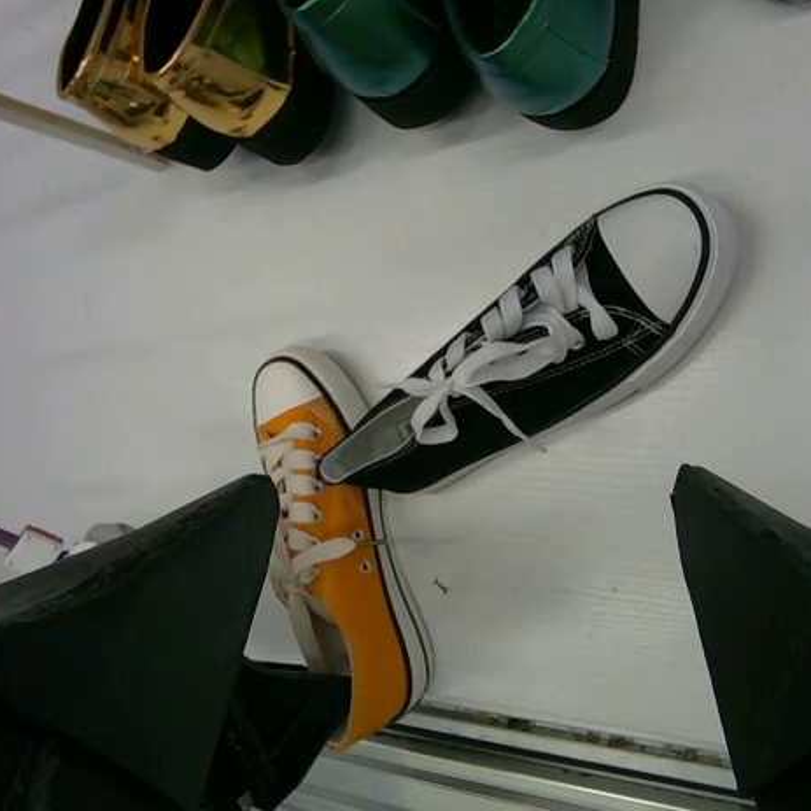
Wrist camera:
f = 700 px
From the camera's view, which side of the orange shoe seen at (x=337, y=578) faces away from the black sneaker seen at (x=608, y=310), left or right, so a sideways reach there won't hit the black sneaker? left
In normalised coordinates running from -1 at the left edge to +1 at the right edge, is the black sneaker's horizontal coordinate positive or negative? positive
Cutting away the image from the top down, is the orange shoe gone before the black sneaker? no
